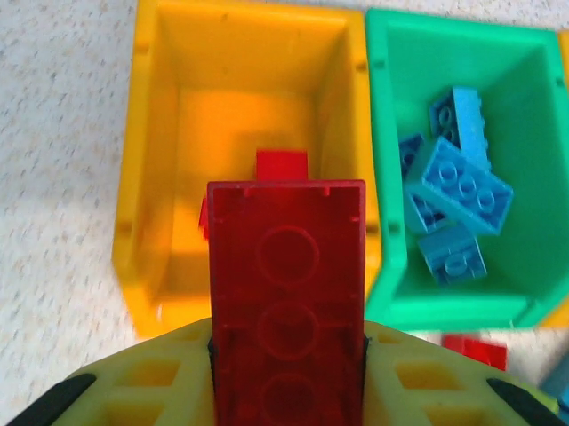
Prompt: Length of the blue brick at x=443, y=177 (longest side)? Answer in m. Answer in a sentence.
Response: The maximum extent of the blue brick at x=443, y=177 is roughly 0.066 m.

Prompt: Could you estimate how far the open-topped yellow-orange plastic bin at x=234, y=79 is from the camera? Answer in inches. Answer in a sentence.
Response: The camera sees the open-topped yellow-orange plastic bin at x=234, y=79 at a depth of 9.2 in.

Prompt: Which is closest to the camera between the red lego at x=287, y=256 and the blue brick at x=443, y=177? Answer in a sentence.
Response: In the depth comparison of the red lego at x=287, y=256 and the blue brick at x=443, y=177, the closer one is the red lego.

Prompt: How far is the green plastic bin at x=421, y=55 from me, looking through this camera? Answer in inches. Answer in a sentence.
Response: The green plastic bin at x=421, y=55 has a depth from the camera of 8.3 in.

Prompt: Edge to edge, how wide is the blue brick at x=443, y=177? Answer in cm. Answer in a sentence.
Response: The blue brick at x=443, y=177 measures 3.5 cm across.

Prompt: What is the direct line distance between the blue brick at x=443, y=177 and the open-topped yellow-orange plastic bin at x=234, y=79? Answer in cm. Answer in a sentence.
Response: The blue brick at x=443, y=177 and the open-topped yellow-orange plastic bin at x=234, y=79 sit about 14.9 cm from each other.

